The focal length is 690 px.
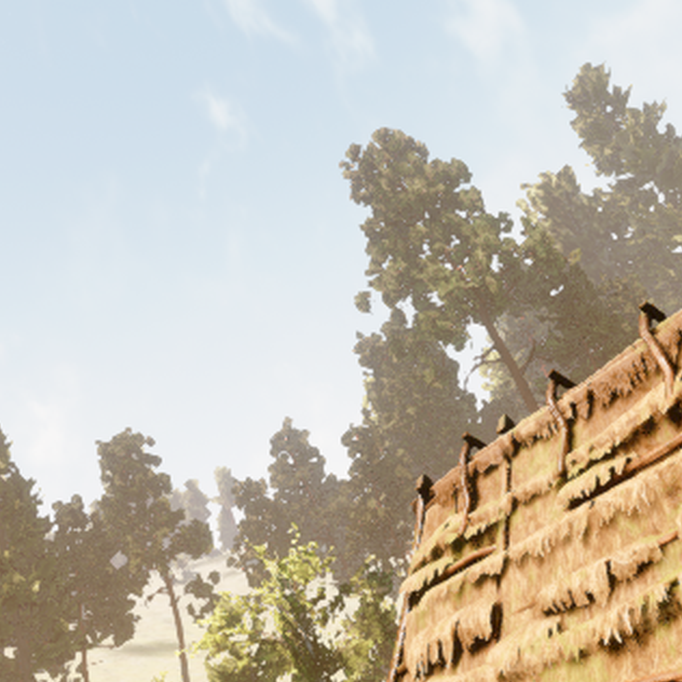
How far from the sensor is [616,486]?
794 cm

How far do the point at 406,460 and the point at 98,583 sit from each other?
31587 mm

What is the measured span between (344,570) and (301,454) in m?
13.9

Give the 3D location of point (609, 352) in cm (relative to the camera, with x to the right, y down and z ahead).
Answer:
(2224, 111, 5701)

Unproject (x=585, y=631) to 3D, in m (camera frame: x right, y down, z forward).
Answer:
(2.49, 2.96, 6.91)

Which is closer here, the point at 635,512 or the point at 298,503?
the point at 635,512

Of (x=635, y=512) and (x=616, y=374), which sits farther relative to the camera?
(x=616, y=374)

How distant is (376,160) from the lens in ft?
245

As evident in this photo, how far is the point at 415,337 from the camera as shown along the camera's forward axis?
67.3 meters

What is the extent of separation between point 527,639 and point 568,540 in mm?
1271

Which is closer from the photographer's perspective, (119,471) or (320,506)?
(119,471)

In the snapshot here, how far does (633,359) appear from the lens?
9.22 meters

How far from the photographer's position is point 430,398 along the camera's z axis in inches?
2854

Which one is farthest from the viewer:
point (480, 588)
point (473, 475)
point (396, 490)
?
point (396, 490)

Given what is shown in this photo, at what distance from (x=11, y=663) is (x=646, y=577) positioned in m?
61.8

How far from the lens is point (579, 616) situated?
7.33m

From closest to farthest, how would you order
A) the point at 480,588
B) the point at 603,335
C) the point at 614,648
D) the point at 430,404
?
the point at 614,648
the point at 480,588
the point at 603,335
the point at 430,404

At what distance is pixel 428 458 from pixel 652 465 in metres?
66.1

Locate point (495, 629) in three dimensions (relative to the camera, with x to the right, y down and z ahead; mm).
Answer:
(1892, 3544, 8343)

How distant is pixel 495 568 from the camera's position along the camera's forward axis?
29.1 ft

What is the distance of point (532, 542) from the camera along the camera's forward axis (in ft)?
28.0

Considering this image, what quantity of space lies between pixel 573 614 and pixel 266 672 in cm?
4161

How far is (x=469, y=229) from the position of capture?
65427mm
